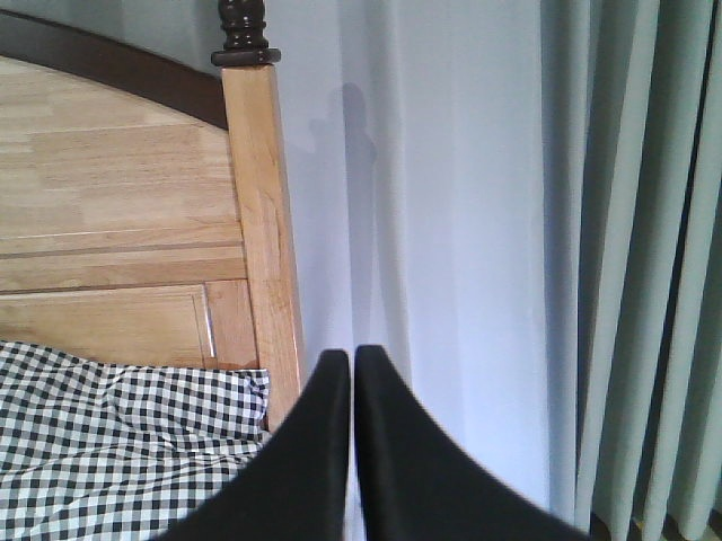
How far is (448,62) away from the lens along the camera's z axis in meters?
0.833

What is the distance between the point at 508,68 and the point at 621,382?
0.661m

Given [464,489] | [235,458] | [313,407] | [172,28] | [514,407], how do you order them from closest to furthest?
[464,489], [313,407], [235,458], [172,28], [514,407]

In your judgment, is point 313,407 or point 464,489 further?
point 313,407

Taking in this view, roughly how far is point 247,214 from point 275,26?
0.291 m

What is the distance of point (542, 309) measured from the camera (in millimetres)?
903

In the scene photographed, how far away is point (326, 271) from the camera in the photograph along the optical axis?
0.936 meters

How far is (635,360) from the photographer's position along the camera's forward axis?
1061mm

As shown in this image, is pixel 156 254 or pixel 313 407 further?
pixel 156 254

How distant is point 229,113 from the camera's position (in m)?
0.730

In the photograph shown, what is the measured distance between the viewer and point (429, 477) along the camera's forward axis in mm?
72

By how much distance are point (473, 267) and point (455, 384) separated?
0.203 metres

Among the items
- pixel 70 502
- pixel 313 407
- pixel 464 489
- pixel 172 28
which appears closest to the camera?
pixel 464 489

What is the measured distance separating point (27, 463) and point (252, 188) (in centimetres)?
44.0

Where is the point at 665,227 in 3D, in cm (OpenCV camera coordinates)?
(53.4, -3.4, 96.2)

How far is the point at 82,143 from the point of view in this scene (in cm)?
76.6

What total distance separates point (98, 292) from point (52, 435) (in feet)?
0.664

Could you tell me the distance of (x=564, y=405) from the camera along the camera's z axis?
1.065 metres

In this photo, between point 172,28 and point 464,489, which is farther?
point 172,28

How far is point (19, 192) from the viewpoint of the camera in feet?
2.581

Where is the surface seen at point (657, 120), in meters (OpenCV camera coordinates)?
(0.509, -0.211, 0.941)

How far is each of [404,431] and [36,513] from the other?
2.365 feet

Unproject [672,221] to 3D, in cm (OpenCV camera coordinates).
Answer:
(54.4, -4.3, 95.7)
